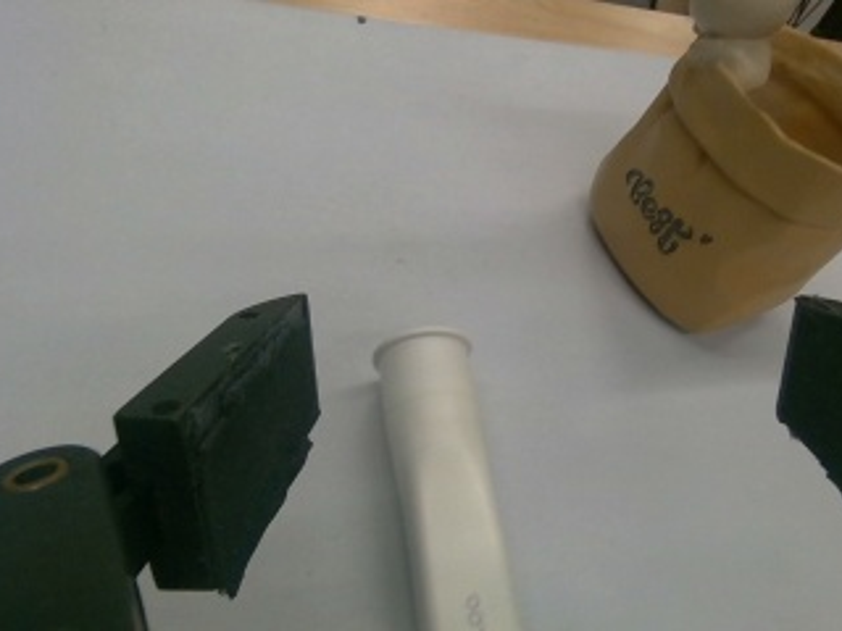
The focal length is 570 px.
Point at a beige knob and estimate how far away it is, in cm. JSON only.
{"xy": [735, 32], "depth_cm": 15.3}
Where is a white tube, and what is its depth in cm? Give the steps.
Location: (440, 445)
Edge pixels: (399, 491), (487, 476)
Size in pixels = sqrt((487 - 399)^2 + (491 - 476)^2) = 89 px
Physical size: about 2.0 cm
Depth = focal length * physical size / size in pixels = 570 * 2.0 / 89 = 12.8 cm
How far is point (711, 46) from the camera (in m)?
0.158
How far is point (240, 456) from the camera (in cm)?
7.2
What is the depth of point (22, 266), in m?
0.156
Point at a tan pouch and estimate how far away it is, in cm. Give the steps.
Location: (722, 224)
Edge pixels: (662, 90), (830, 257)
Size in pixels = sqrt((830 - 662)^2 + (257 - 90)^2) = 237 px
Physical size: about 7.1 cm
Depth = focal length * physical size / size in pixels = 570 * 7.1 / 237 = 17.1 cm
